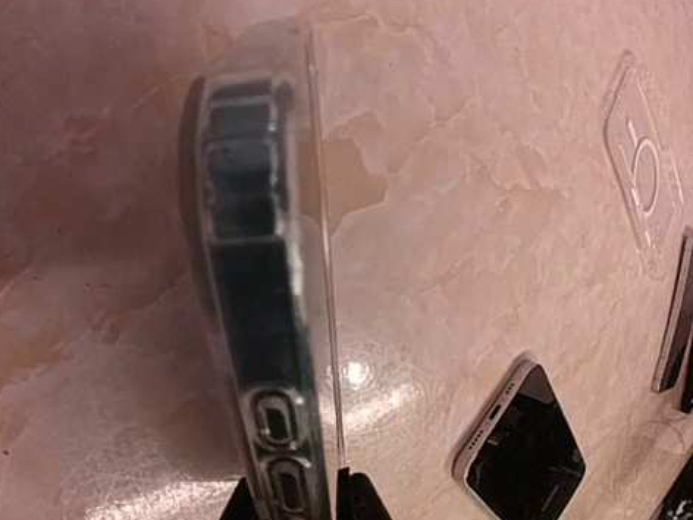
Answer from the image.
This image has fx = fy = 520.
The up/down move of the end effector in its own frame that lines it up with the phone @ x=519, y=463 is 12.4 centimeters down.
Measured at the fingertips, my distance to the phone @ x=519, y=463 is 19.7 centimeters.
